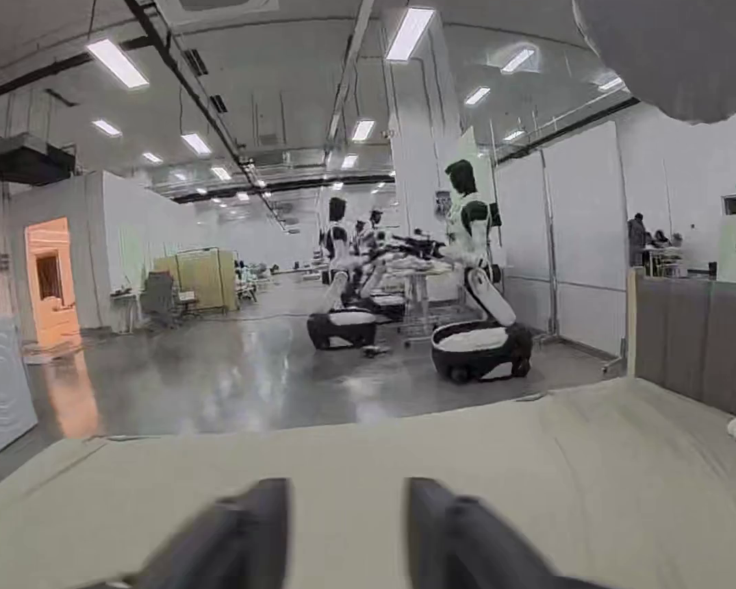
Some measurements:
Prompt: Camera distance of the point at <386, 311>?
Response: It's roughly 494.7 cm from the lens.

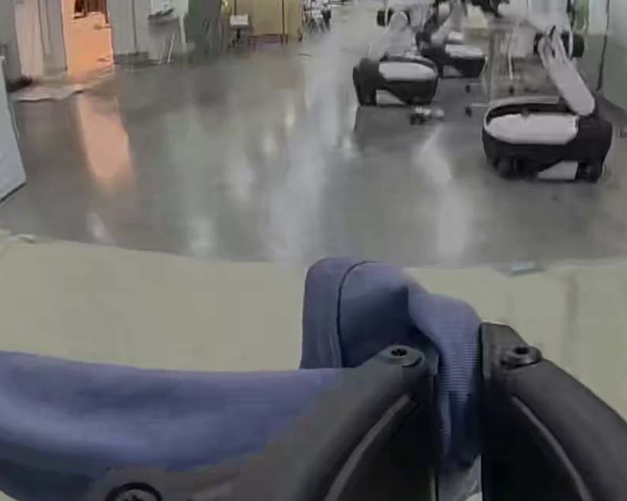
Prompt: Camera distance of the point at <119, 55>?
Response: It's roughly 646.2 cm from the lens.

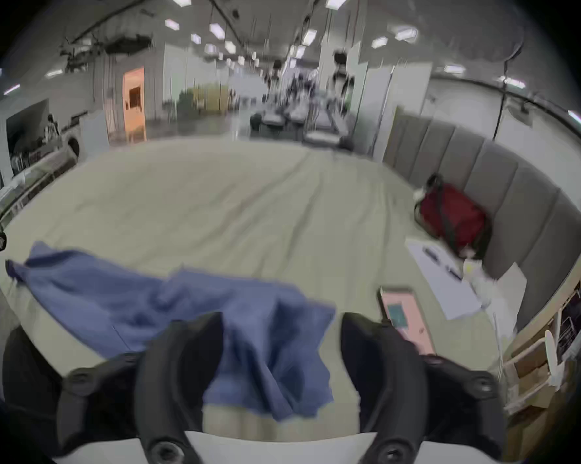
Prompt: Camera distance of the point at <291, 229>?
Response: It's roughly 36.4 cm from the lens.

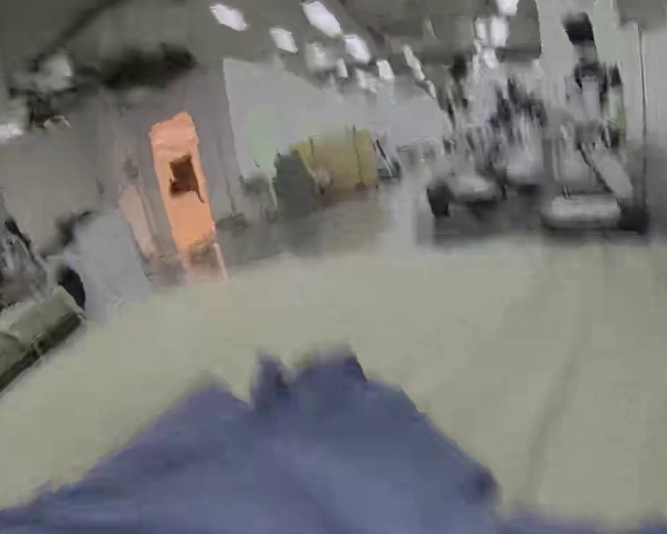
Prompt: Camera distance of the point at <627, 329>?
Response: It's roughly 46.5 cm from the lens.

